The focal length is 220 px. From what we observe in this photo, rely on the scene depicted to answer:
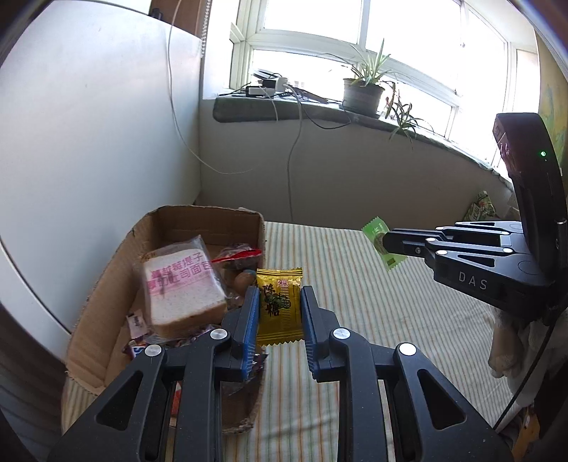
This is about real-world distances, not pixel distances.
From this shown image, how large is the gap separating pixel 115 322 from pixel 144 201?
10.02 inches

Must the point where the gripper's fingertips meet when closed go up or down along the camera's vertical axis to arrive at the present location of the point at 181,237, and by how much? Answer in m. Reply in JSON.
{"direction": "up", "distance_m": 0.033}

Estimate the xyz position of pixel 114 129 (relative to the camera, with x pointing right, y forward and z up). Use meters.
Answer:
(-0.241, 0.223, 0.157)

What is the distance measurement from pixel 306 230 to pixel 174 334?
269 mm

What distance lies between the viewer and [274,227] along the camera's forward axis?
0.373m

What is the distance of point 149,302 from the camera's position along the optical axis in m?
0.178

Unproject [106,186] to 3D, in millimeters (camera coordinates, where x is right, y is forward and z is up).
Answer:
(-250, 237, 72)

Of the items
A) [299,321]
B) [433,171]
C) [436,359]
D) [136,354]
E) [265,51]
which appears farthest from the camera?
[265,51]

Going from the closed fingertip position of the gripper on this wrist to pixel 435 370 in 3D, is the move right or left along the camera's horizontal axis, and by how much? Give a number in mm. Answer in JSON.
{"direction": "right", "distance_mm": 54}

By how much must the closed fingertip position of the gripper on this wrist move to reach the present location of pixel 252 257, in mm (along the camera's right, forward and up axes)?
(-30, 110, 12)

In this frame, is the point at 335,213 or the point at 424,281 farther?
the point at 335,213

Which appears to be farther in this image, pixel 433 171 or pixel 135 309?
pixel 433 171

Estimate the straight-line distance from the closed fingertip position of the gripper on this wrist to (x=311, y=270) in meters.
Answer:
0.181

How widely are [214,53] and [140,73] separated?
1.372ft

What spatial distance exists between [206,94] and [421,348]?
781 mm

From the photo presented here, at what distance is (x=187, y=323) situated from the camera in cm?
17.6

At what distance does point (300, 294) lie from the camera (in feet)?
0.374

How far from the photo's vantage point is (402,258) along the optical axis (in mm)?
172

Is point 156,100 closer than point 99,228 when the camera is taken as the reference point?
No

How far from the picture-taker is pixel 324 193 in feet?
2.320

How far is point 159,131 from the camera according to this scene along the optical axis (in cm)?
36.2

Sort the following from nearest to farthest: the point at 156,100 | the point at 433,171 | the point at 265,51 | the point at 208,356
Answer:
the point at 208,356 < the point at 156,100 < the point at 433,171 < the point at 265,51

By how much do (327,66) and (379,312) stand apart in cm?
139.5

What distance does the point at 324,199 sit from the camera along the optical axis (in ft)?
2.364

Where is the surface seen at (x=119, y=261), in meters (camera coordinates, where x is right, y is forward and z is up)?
(-0.186, 0.202, -0.028)

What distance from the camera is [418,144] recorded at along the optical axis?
0.599 meters

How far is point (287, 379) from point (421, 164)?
795 mm
